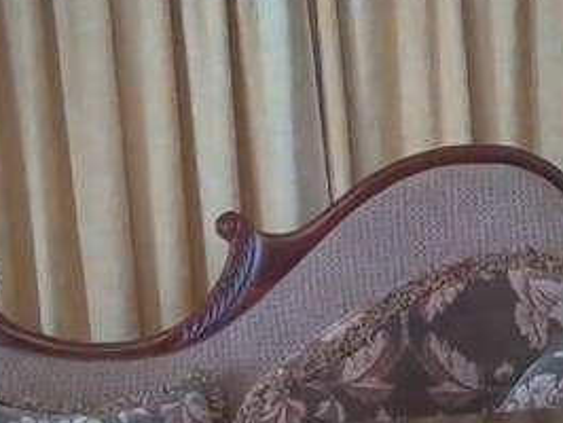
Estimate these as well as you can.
Question: How far back from the lens is the point at <356, 106>?
Answer: The camera is 2.31m from the point at <356, 106>.

Question: How far back from the lens is the point at <94, 53>?
Answer: The camera is 2.28m from the point at <94, 53>.

Question: How far back from the lens is the point at <81, 34>?
Answer: The camera is 2.28m from the point at <81, 34>.

Question: How far back from the lens is the point at <515, 244>?
Answer: The camera is 1.69m from the point at <515, 244>.

Question: How far back from the lens is the point at <117, 28>?
Answer: The camera is 2.29m from the point at <117, 28>.

Question: How far back from the lens is the point at <119, 381>?
Answer: The camera is 1.70m from the point at <119, 381>.

Question: Please determine how far apart the point at <117, 28> and the point at <415, 261> are.
Answer: roughly 1.10m

Question: Camera-to-point at <415, 261> range?
Answer: Roughly 1.69m from the viewpoint.

